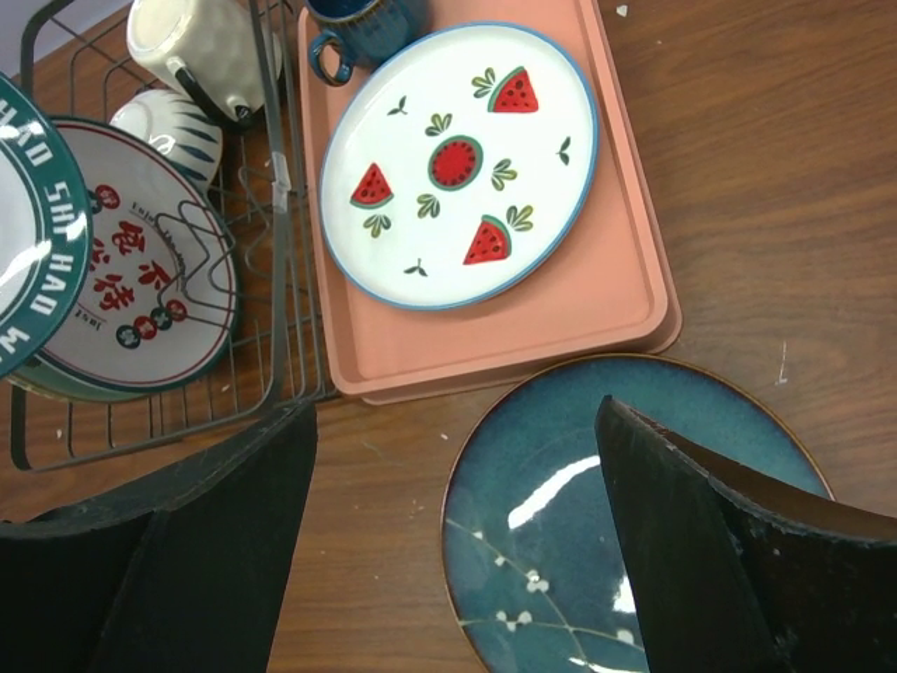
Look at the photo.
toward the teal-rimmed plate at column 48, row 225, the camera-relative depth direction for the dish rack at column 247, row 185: closer
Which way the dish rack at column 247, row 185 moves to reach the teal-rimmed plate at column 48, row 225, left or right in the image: left.
